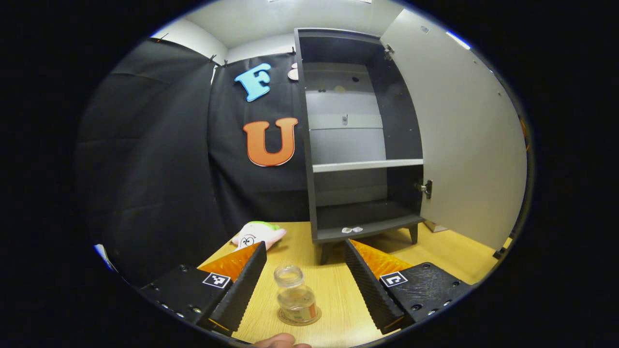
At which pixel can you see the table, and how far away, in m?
(333, 285), 0.295 m

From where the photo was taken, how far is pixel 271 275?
346 mm

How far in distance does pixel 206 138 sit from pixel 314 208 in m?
0.799

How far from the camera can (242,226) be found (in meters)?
0.820

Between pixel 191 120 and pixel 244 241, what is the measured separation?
2.489ft

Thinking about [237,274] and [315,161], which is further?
[315,161]

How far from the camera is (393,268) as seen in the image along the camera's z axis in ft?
0.264

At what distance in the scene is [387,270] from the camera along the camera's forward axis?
0.261 feet

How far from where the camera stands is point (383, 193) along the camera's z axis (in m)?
0.595

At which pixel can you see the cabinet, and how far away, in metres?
(360, 140), 0.599 metres

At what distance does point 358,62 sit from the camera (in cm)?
55.3

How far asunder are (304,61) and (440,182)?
0.789 metres

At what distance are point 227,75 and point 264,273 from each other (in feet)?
4.197

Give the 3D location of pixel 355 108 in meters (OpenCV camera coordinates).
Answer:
(0.207, -0.333, 0.590)

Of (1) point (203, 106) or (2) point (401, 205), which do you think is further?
(1) point (203, 106)

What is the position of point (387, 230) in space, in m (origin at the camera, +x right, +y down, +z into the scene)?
(0.216, 0.168, 0.356)

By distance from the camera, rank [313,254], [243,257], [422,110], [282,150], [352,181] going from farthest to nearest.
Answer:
[282,150], [352,181], [313,254], [422,110], [243,257]

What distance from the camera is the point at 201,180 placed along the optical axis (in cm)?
69.9

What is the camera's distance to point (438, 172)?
295 millimetres

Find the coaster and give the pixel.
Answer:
(285, 319)
